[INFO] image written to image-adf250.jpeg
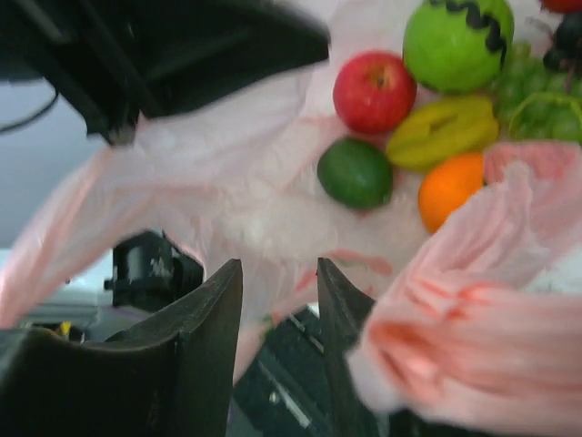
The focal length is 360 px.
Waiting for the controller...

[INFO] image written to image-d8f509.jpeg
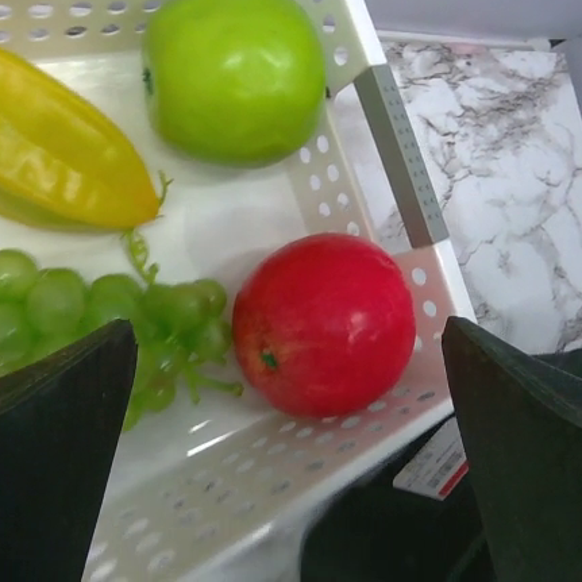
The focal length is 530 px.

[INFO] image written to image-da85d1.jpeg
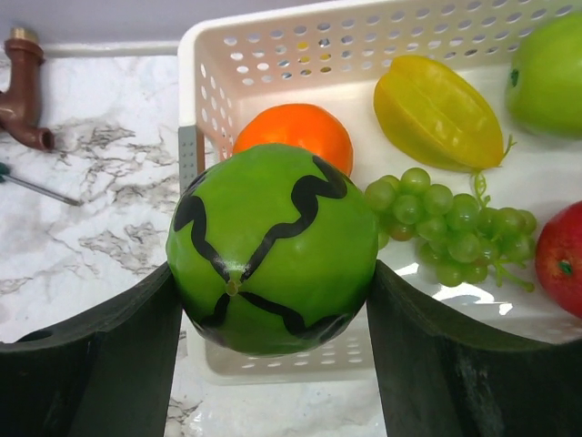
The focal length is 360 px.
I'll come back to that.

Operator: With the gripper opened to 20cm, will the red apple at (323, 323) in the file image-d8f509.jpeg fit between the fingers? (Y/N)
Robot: Y
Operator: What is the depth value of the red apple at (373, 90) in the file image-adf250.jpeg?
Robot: 31.8cm, roughly.
